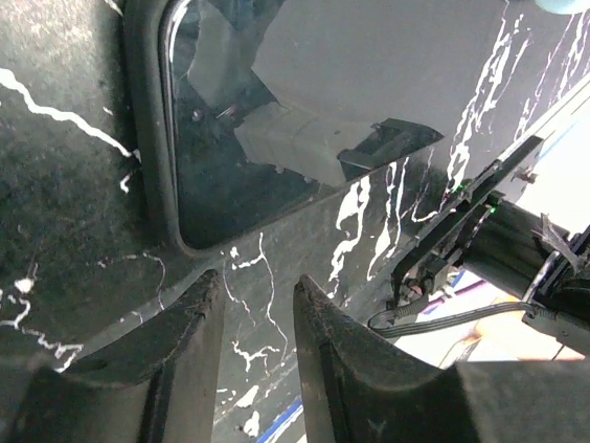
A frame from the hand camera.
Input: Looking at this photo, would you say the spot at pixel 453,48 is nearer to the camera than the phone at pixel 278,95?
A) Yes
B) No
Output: B) No
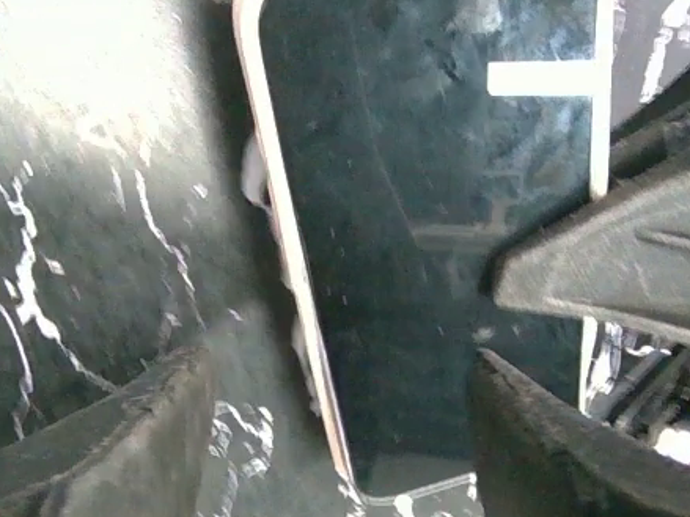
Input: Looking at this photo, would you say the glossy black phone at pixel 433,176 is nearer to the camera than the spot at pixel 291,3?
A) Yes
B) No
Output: B) No
